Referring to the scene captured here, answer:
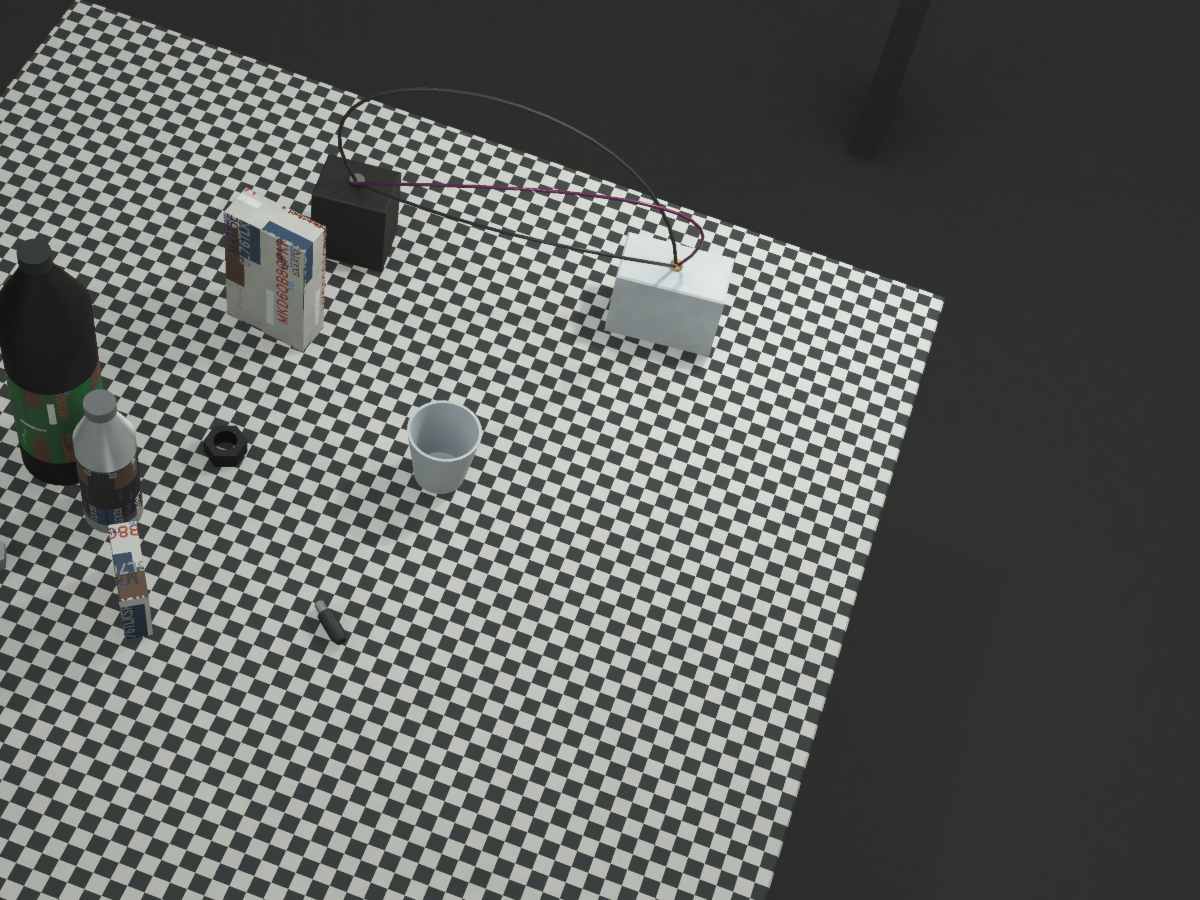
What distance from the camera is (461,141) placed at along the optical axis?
225.5 centimetres

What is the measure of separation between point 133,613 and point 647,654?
50.3 centimetres

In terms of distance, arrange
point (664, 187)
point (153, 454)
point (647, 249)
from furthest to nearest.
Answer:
1. point (664, 187)
2. point (647, 249)
3. point (153, 454)

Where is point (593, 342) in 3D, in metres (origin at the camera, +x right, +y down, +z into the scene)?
(-0.007, -0.120, 2.106)

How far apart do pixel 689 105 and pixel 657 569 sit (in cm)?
146.7

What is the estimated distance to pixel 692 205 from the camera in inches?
121.70

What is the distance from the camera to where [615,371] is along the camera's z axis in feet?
6.85

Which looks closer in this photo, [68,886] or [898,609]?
[68,886]

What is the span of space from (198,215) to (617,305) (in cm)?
48.9

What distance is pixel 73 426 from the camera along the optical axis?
6.007 ft

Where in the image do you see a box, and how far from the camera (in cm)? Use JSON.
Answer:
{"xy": [275, 269], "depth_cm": 195.3}

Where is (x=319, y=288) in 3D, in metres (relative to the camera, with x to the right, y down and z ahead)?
(-0.297, -0.171, 1.996)

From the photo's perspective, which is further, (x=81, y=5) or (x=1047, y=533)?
(x=1047, y=533)

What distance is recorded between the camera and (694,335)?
209.1 centimetres

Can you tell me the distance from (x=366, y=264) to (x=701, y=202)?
1091 mm

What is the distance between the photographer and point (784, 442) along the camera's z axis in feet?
6.77

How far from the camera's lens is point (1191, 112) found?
11.128 feet

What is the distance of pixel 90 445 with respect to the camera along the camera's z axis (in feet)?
5.81
